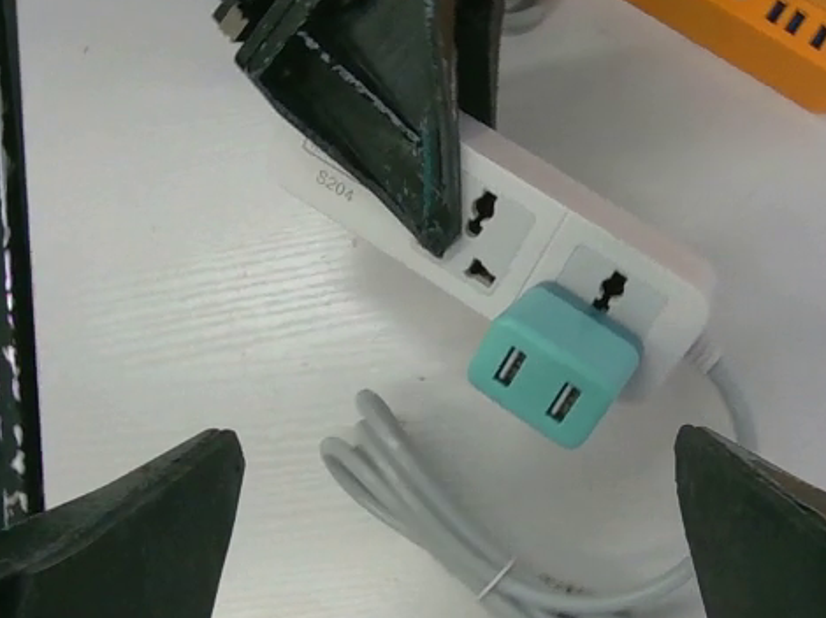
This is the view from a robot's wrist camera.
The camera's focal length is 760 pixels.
Measured at the fingertips, my distance to the teal plug is 7 centimetres.
For the fingertips to be even with the orange socket strip near 798,23, the arm must advance 24 centimetres.
The white power strip near 550,234 sits 11 centimetres from the gripper's fingertips.
In the photo, the orange socket strip near 798,23 is found to the right of the gripper.
